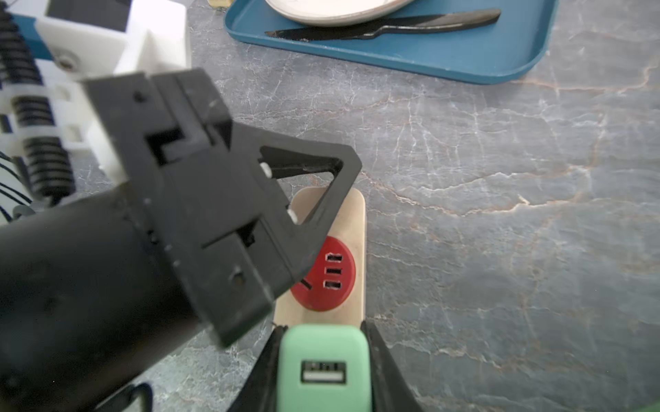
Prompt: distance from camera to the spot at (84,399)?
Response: approx. 2.4 inches

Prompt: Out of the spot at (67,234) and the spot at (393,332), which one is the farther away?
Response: the spot at (393,332)

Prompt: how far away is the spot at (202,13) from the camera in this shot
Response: approx. 11.9 inches

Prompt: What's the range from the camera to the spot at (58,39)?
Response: approx. 3.2 inches

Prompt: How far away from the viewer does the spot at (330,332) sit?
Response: approx. 2.8 inches

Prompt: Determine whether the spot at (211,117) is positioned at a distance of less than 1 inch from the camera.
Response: no

